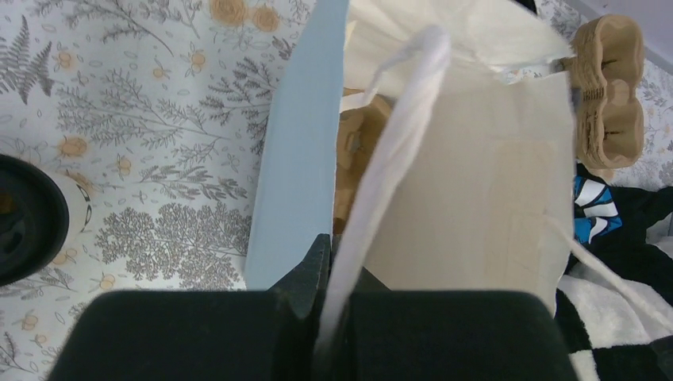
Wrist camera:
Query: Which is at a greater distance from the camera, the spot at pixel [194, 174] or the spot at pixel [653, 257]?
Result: The spot at pixel [653, 257], by depth.
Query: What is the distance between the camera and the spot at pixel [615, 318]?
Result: Close to 38.2cm.
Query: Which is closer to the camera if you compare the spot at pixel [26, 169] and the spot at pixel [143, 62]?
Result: The spot at pixel [26, 169], it seems.
